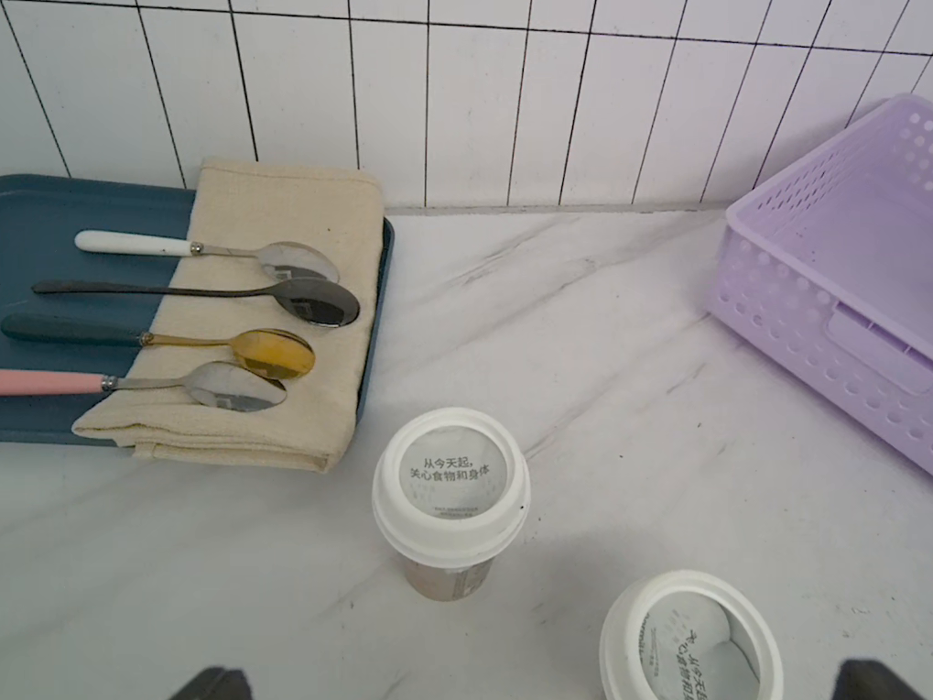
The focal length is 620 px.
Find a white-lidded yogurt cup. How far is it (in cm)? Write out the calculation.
Position in the image: (686, 650)
Edges: (602, 677), (783, 677)
Size in pixels = 783 − 602 = 181 px
Physical size ≈ 6.9 cm
Depth = focal length × physical size / size in pixels = 620 × 6.9 / 181 = 23.6 cm
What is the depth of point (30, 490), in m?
0.32
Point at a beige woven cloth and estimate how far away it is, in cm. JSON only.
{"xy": [258, 203], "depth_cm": 46.0}
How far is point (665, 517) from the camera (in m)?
0.36
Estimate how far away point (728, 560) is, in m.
0.35
